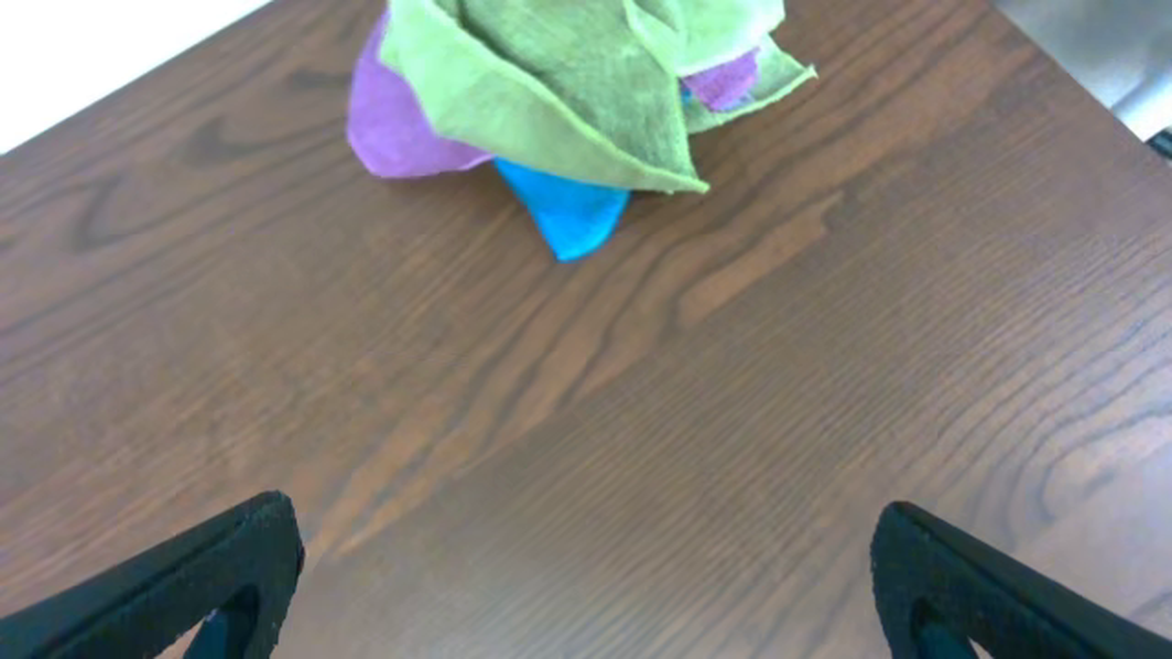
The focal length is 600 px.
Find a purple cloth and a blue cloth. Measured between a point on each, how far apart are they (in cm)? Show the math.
Purple cloth: pixel (722, 83), depth ~ 29.5 cm
Blue cloth: pixel (575, 209), depth ~ 33.4 cm
Gap across the image ~ 9.2 cm
Depth gap = 33.4 - 29.5 = 3.9 cm
Total distance = sqrt(gap across the image**2 + depth gap**2) = sqrt(9.2**2 + 3.9**2) = 10.0 cm
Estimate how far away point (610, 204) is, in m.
0.327
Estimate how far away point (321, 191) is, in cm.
36.7
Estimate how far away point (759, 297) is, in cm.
32.5
